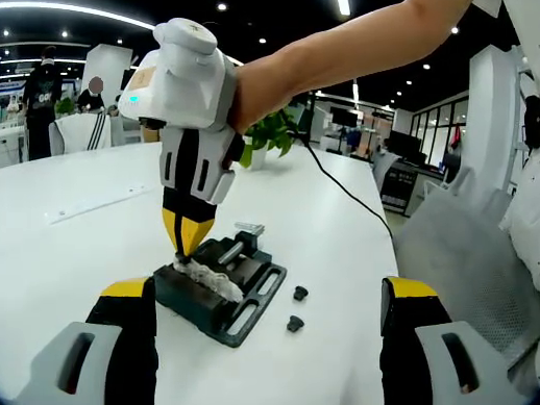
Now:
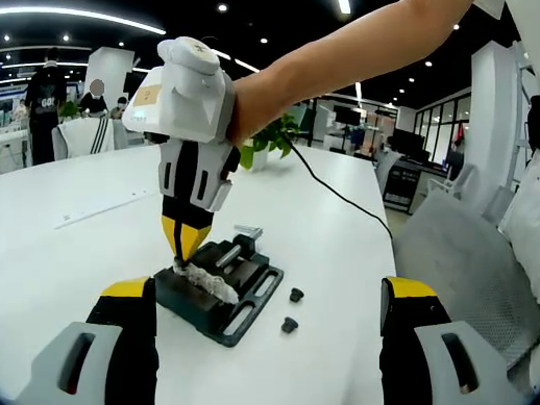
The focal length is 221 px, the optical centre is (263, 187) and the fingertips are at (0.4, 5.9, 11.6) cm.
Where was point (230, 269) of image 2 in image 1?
[233, 266]
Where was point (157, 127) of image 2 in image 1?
[153, 111]
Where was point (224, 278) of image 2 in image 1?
[228, 275]
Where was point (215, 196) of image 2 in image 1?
[216, 186]
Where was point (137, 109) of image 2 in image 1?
[131, 94]
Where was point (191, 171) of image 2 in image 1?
[192, 161]
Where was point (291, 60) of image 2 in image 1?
[297, 46]
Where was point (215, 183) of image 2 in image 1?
[216, 173]
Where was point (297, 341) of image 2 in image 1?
[301, 340]
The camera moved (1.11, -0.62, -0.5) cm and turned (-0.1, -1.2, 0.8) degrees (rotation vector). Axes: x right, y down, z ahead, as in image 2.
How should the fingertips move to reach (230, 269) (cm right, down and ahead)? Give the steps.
In image 1: (233, 266)
Lens distortion: small
Corrected for the turn = (233, 266) rotated by (0.1, 1.2, -0.8) degrees = (239, 266)
Disparity in x = 239 - 230 = 9 px, too small to triangulate
Depth ≈ 27.6 cm
Right of the camera ≈ -4.3 cm
Down from the camera ≈ 10.9 cm
Offset = (right, down, depth) - fingertips = (-4.3, 10.9, 27.6) - (0.4, 5.9, 11.6) = (-4.7, 5.0, 16.0) cm
Between the fingers? no
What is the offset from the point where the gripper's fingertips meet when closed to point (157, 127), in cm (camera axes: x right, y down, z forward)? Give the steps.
In image 1: (153, 111)
Lens distortion: too large to triangulate
Depth ≈ 13.0 cm
Right of the camera ≈ -7.0 cm
Down from the camera ≈ -3.9 cm
Offset = (right, down, depth) - fingertips = (-7.0, -3.9, 13.0) - (0.4, 5.9, 11.6) = (-7.4, -9.8, 1.4) cm
Between the fingers? no
